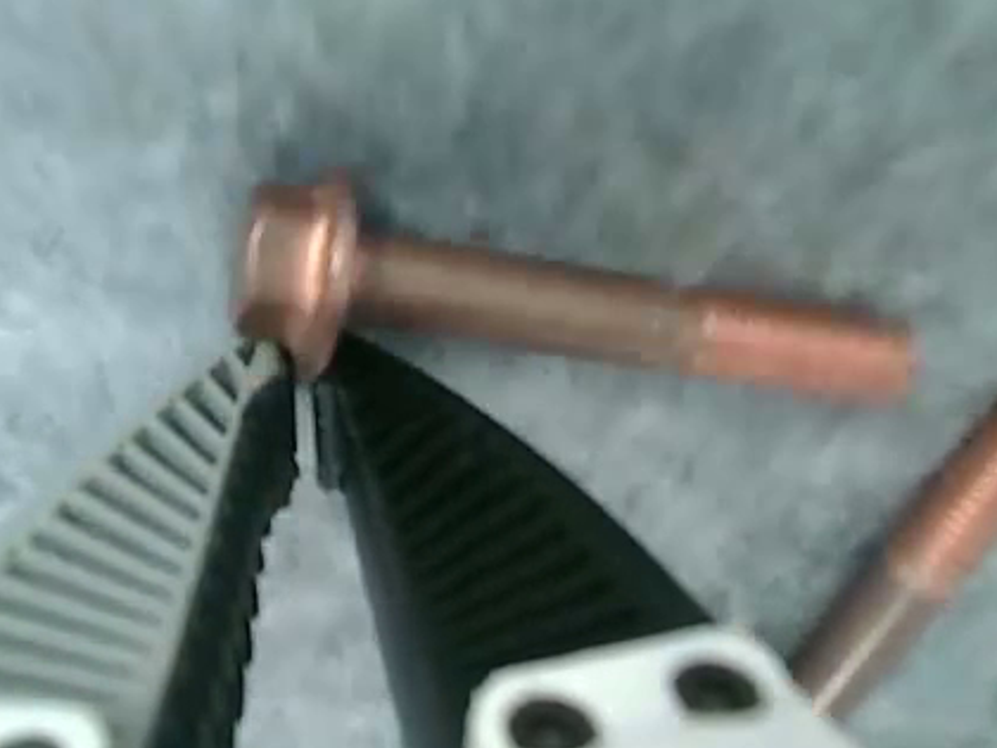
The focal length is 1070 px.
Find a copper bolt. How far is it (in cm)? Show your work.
Position in the image: (578, 312)
Edge pixels: (241, 254), (812, 396)
Apparent size = √((812 − 241)² + (396 − 254)²) = 588 px
Actual size ≈ 6.3 cm
Depth = focal length × actual size / apparent size = 1070 × 6.3 / 588 = 11.5 cm
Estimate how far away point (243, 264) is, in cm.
10.3
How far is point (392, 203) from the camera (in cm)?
10.4
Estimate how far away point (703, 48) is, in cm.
9.5
